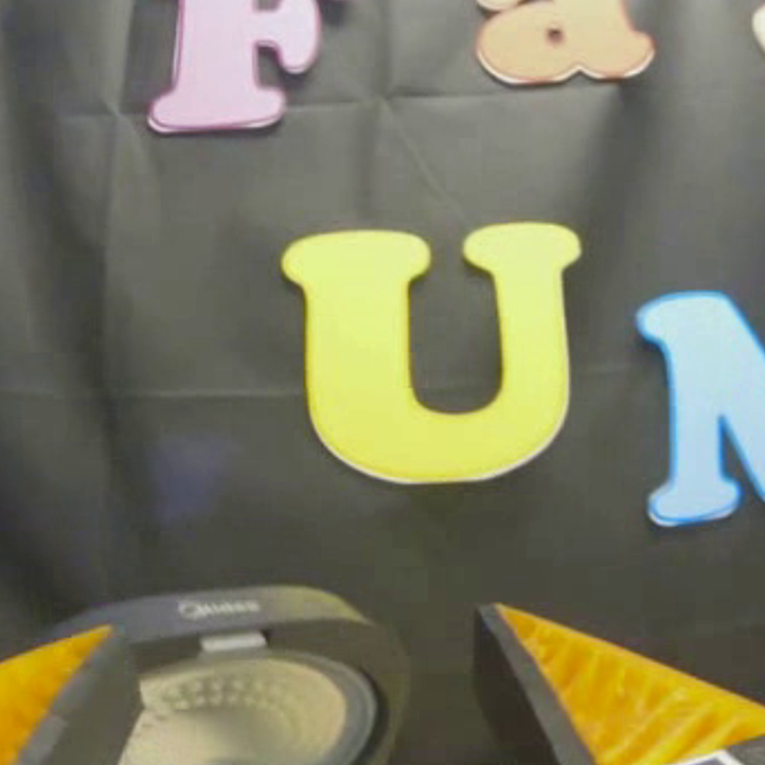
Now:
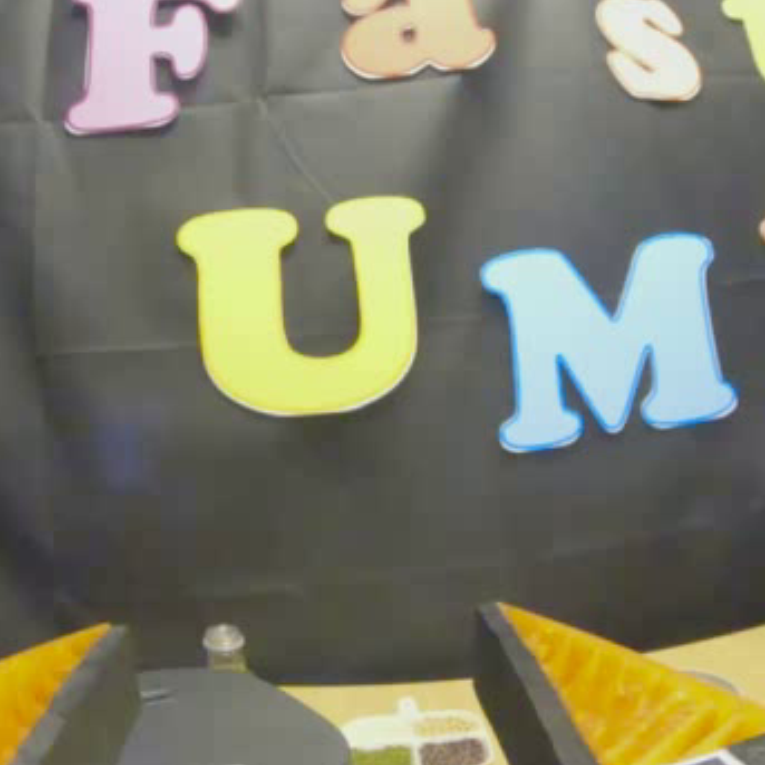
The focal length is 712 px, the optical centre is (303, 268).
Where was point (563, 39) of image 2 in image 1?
[717, 50]
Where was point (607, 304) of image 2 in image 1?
out of view
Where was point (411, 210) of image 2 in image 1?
[564, 241]
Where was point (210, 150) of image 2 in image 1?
[323, 159]
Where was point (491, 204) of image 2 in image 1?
[648, 236]
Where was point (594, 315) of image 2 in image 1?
[759, 369]
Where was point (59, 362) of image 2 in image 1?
[130, 404]
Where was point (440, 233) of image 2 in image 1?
[593, 268]
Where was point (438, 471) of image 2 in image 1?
[576, 546]
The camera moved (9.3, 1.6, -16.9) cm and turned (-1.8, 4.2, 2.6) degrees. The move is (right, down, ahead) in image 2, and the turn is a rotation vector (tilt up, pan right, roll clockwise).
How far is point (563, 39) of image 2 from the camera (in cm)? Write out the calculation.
Same point in image 1: (717, 50)
Lens distortion: too large to triangulate
Estimated depth ≈ 105.3 cm
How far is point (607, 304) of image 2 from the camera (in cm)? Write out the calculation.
Same point in image 1: out of view, so can't triangulate
Estimated depth ≈ 93.5 cm
